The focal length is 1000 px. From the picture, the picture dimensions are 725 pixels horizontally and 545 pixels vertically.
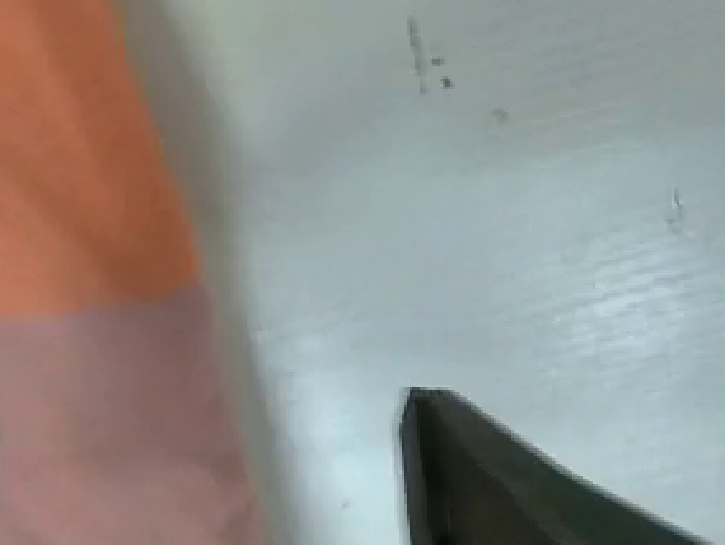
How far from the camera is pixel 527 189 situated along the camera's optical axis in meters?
0.186

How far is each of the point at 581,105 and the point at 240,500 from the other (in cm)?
9.6

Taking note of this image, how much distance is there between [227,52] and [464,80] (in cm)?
4.1

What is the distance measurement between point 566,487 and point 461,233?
87 millimetres

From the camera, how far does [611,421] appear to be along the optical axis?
0.205 metres

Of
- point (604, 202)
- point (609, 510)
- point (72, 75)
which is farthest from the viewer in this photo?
point (604, 202)

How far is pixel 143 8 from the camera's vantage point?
0.170 meters

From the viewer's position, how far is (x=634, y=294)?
0.194 metres

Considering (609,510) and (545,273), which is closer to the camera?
(609,510)

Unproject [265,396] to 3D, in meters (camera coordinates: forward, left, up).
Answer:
(0.200, 0.020, -0.025)

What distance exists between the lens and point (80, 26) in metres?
0.161

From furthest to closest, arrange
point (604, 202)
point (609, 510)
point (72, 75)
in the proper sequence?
point (604, 202) → point (72, 75) → point (609, 510)

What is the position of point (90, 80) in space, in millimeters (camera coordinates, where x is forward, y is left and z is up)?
(164, 46, 32)

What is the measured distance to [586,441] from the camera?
0.677ft

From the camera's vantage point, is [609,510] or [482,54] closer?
[609,510]

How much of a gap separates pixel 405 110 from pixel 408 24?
0.015 m

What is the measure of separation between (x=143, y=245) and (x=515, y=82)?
7.1 cm

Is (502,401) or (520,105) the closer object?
(520,105)

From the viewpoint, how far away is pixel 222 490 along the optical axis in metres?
0.193

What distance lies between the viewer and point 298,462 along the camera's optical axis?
0.207 m

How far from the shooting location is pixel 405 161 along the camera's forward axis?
183 mm

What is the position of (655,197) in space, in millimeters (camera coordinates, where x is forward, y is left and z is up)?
(187, -52, 13)
